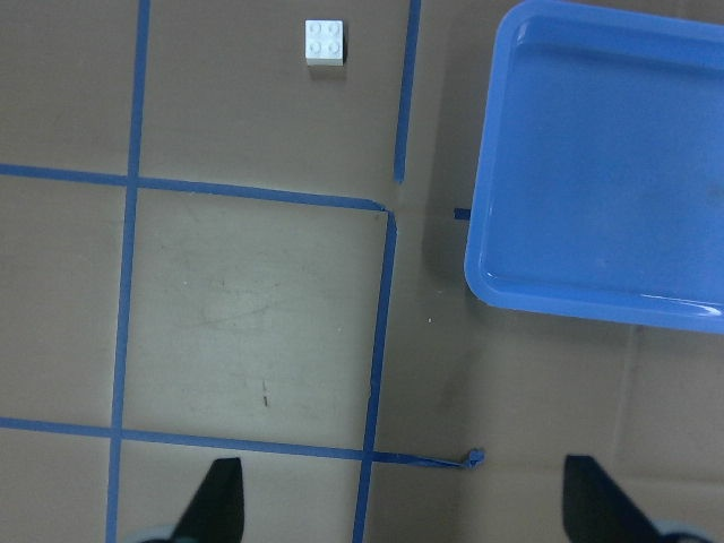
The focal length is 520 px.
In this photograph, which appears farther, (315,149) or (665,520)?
(665,520)

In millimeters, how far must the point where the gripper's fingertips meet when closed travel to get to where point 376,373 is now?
342

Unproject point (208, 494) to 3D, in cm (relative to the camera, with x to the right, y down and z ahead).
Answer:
(-3.6, 5.2, 12.2)

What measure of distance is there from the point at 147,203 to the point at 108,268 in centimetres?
7.2

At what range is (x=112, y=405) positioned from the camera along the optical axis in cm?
50.0

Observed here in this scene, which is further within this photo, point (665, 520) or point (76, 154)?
point (665, 520)

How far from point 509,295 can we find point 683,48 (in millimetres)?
271

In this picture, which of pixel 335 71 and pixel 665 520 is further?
pixel 665 520

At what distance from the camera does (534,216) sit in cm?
48.8

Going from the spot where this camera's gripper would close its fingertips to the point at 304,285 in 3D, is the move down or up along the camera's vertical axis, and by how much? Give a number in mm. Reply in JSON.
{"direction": "up", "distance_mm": 46}

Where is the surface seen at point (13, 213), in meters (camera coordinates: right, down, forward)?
(-0.324, -0.056, 0.481)

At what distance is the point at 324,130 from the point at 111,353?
289 mm

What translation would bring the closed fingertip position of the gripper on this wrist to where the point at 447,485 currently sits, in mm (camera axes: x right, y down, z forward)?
(68, 150, 351)

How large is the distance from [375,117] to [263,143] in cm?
10.5

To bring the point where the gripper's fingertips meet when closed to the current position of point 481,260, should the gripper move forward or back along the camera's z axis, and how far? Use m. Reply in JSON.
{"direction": "forward", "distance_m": 0.303}

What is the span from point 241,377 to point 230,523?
0.379 meters

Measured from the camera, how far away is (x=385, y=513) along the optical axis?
0.513 m

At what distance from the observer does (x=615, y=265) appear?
19.44 inches

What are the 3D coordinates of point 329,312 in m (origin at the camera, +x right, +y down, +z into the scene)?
(-0.033, 0.037, 0.494)

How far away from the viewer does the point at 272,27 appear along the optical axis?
470 mm

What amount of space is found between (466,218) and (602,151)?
0.456ft

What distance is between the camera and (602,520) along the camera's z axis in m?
0.121

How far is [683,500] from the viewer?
51.8 cm

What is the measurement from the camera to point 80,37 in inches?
18.43

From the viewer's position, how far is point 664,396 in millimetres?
507
